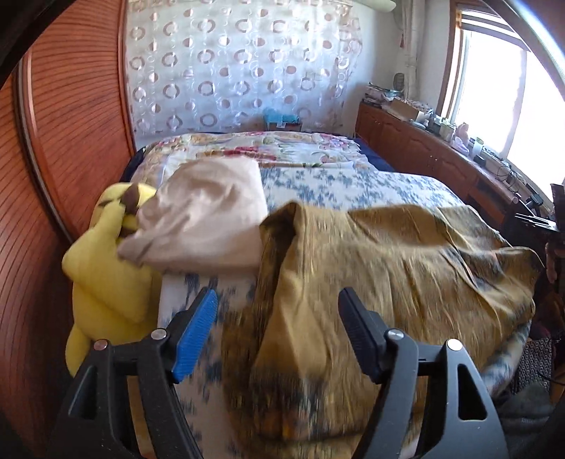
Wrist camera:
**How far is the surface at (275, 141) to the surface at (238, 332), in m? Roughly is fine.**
1.22 m

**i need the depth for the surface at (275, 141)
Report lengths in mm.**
1195 mm

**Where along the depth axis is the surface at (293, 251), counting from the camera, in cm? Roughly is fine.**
20 cm

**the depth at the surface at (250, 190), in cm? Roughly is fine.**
29 cm

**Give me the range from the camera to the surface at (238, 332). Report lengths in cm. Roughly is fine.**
16 cm

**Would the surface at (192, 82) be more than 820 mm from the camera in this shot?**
Yes

